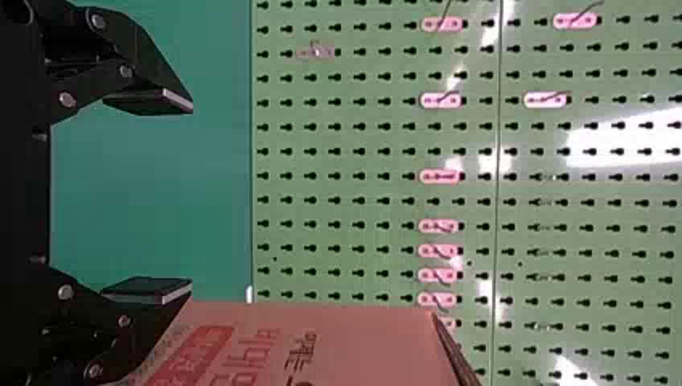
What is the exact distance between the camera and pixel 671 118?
64.8 centimetres

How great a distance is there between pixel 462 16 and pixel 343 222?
0.469m

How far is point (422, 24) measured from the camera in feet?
2.234

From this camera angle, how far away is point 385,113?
699 mm

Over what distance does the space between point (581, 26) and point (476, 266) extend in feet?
1.645

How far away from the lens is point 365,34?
69.2 centimetres

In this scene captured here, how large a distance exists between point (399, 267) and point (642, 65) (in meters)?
0.599

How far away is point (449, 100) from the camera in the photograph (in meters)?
0.686

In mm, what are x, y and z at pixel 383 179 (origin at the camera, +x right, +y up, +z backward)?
(92, 34, -737)

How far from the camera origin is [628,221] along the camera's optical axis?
66.9 cm

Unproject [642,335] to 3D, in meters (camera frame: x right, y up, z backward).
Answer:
(0.599, -0.277, -0.682)

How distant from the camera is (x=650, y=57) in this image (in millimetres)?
645

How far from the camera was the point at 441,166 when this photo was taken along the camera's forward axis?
0.696 meters

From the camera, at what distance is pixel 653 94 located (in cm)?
64.8

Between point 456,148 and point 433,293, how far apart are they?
30.0 cm

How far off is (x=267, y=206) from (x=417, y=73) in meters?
0.409

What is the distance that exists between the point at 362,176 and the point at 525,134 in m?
0.330

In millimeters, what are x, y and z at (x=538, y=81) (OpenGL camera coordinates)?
(383, 221, -667)
